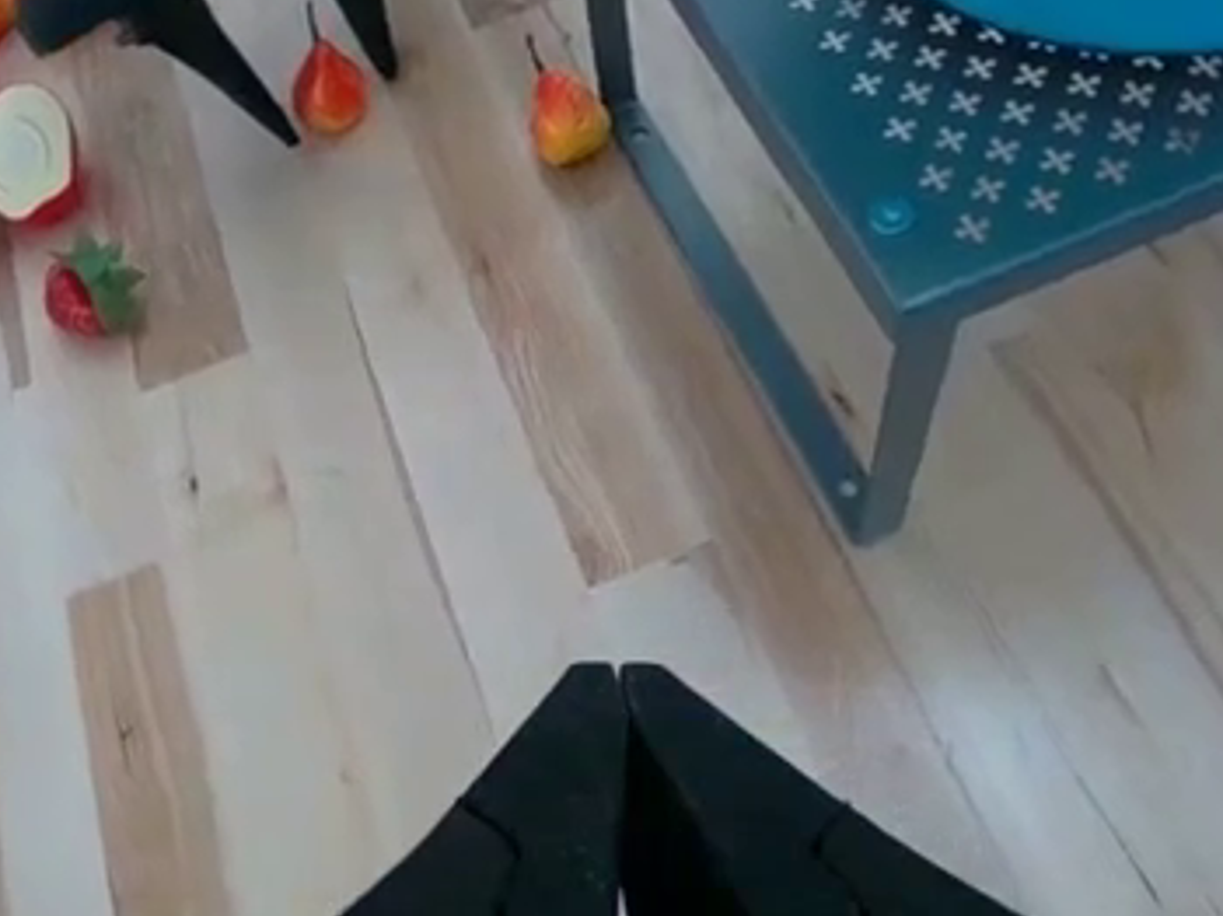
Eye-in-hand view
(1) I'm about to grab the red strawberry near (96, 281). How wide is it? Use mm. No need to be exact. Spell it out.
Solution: thirty-four millimetres
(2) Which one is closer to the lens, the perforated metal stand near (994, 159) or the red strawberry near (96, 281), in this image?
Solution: the perforated metal stand
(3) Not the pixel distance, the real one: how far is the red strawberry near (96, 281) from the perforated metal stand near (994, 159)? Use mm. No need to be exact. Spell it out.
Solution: three hundred twenty-five millimetres
